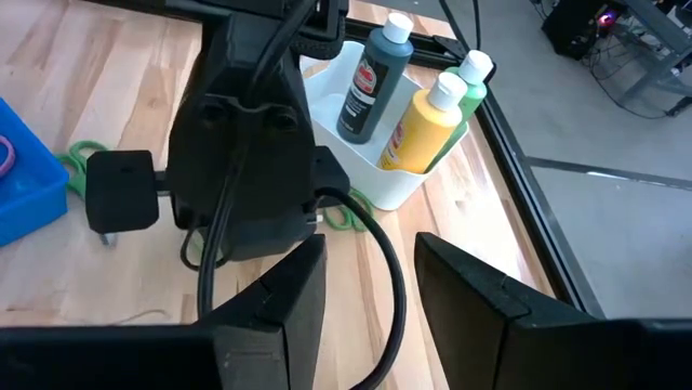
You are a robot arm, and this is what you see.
Is the white bin seen at (395,185) leftward or rightward of the gripper?
right
How much reach is still needed along the approach axis to get level with the white bin seen at (395,185), in inches? Just the number.
10.2
